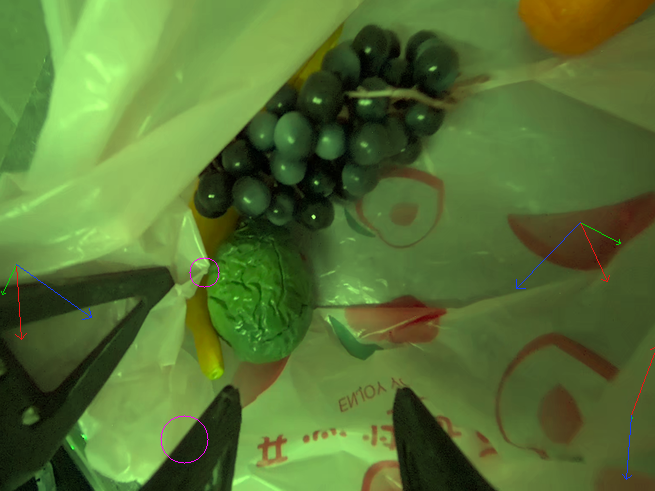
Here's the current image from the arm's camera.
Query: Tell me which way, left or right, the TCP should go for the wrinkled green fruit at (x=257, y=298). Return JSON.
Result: {"result": "left"}
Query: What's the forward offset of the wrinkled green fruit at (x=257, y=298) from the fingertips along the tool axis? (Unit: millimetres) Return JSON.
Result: {"result_mm": 54}
